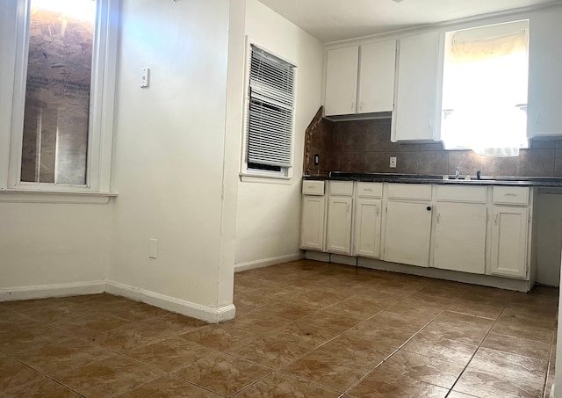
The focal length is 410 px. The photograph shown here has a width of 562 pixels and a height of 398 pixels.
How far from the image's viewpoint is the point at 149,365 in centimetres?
166

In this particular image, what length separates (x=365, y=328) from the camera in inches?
89.7

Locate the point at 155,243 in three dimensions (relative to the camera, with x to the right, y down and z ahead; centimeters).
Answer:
(-78, 28, 256)

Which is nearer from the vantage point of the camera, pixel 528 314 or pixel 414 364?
pixel 414 364

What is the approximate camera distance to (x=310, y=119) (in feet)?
15.4

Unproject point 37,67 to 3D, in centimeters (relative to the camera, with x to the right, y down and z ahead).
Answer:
(-152, -82, 255)

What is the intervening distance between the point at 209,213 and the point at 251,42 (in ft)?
6.91

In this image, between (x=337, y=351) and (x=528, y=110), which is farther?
(x=528, y=110)

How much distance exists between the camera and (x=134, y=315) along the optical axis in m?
2.31

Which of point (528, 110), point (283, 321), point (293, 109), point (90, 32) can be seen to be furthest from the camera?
point (293, 109)

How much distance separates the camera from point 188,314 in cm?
235

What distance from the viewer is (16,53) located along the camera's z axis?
244 centimetres

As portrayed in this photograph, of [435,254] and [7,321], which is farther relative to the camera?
[435,254]

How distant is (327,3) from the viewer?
384 centimetres

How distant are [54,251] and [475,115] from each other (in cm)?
385

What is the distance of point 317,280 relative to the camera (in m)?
3.50

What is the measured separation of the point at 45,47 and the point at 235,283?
2.08 metres

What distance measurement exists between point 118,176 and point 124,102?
0.50m

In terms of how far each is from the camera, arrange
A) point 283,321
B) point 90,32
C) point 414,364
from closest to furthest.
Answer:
point 414,364, point 283,321, point 90,32

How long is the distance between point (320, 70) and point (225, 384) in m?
4.04

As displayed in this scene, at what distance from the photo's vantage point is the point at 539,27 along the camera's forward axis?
367cm

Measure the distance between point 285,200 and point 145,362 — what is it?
2.83 m

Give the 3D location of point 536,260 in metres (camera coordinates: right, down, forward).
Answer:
(2.35, 0.56, 3.77)
